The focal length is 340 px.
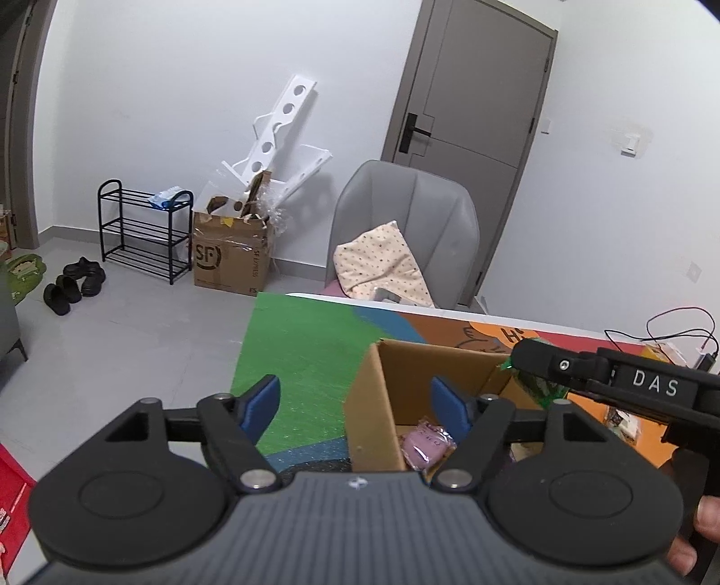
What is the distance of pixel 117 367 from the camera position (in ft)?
3.624

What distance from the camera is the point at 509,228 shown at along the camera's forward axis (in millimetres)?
1911

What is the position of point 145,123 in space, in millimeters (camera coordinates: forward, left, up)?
(1494, 1255, 1056)

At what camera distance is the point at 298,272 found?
2017 mm

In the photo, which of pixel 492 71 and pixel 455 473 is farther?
pixel 492 71

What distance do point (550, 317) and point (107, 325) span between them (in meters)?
2.144

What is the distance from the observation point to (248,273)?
1680 mm

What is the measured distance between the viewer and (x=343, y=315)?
1.587 ft

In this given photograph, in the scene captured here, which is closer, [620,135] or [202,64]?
[620,135]

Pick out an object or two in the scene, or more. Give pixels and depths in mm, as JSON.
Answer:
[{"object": "colourful table mat", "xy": [306, 360], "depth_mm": 380}, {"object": "brown carton", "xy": [230, 261], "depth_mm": 1641}, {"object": "purple snack packet", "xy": [425, 446], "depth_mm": 268}, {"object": "open cardboard box", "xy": [374, 405], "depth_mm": 222}, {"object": "grey chair", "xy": [405, 234], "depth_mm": 1094}, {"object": "black shoe rack", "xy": [140, 229], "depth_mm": 1794}]

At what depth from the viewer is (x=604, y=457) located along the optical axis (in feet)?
0.182

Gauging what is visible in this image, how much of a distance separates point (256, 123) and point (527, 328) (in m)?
1.565

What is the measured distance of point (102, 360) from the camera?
110.8cm

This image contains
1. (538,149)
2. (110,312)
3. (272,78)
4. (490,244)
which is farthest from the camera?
(490,244)

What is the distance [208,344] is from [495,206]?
181.2cm

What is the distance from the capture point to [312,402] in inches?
12.89

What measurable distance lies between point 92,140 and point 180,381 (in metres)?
1.729

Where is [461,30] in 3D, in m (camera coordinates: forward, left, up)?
(1.365, -0.587, 1.525)
